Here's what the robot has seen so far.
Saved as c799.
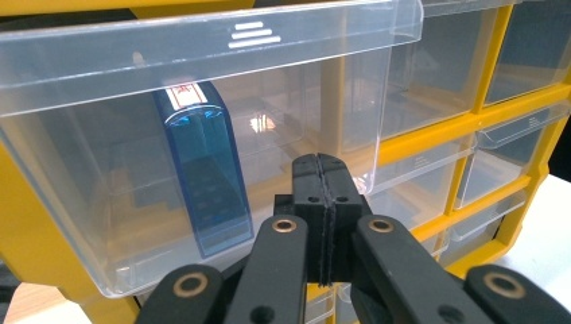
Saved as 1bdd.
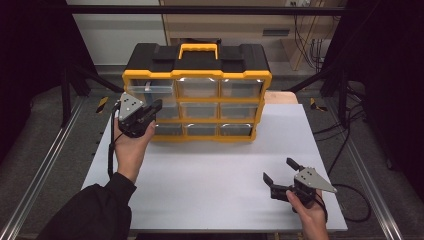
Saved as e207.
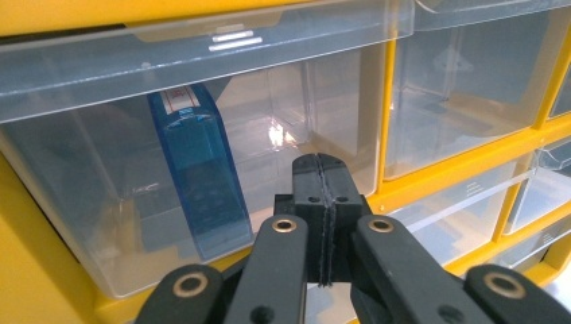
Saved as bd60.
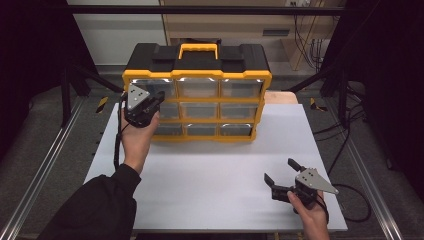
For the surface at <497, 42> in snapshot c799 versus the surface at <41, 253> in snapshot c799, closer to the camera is the surface at <41, 253> in snapshot c799.
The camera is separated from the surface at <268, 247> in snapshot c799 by 6.6 cm.
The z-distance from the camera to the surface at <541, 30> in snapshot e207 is 14.8 cm.
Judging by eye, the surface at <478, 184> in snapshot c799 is 26.1 cm from the camera.
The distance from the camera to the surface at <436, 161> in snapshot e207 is 15.5 cm.
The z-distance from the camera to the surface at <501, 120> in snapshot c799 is 22.6 cm.
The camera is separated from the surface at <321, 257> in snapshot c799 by 8.7 cm.
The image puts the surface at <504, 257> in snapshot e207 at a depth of 23.3 cm.
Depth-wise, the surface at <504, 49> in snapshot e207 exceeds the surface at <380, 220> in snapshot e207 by 7.1 cm.
